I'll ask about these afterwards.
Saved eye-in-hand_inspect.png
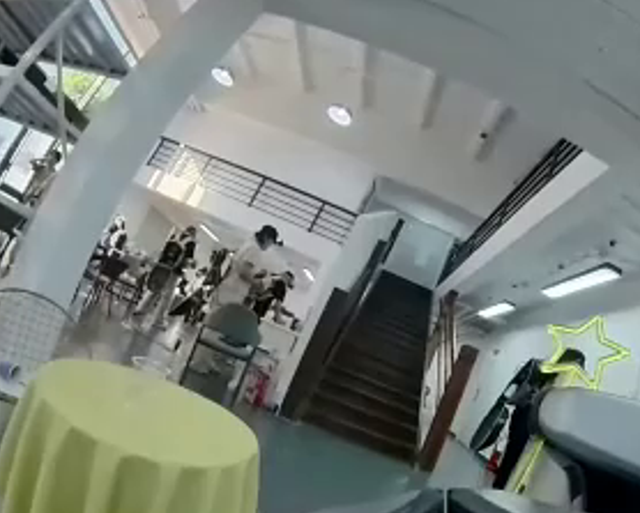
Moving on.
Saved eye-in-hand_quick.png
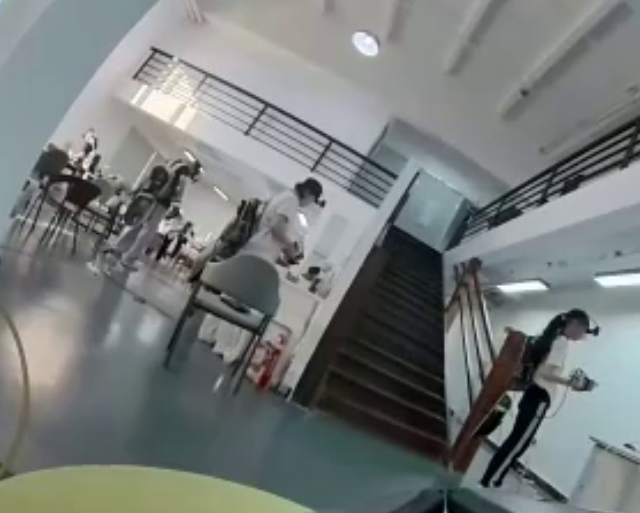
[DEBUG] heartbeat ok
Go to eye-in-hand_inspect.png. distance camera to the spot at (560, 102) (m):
1.52
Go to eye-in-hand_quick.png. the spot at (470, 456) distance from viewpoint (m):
2.27
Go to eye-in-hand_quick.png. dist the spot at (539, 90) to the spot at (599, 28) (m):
1.77
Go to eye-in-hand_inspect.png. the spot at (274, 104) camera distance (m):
7.94
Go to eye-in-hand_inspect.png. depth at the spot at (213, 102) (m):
8.02
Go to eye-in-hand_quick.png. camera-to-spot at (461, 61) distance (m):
6.21
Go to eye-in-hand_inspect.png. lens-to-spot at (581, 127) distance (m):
1.52
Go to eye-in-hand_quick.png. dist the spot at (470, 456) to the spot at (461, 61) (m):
6.95
